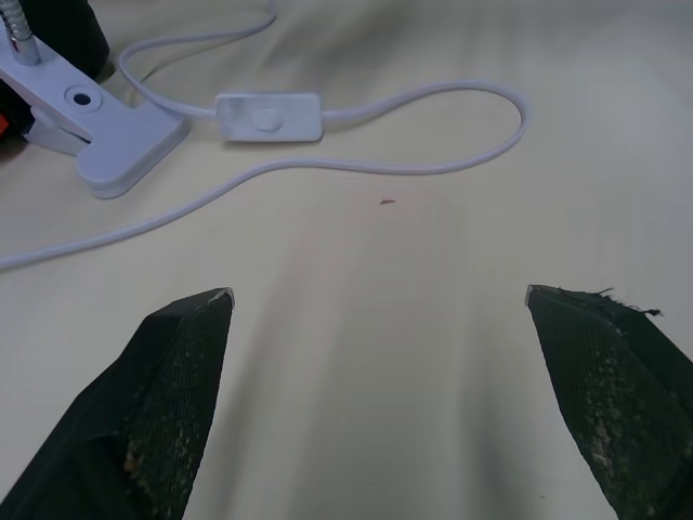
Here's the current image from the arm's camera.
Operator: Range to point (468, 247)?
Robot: 18.2 centimeters
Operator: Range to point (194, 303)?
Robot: 8.7 centimeters
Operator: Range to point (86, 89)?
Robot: 23.2 centimeters
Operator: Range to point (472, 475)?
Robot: 12.9 centimeters
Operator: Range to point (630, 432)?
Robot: 6.7 centimeters
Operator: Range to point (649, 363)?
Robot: 6.4 centimeters
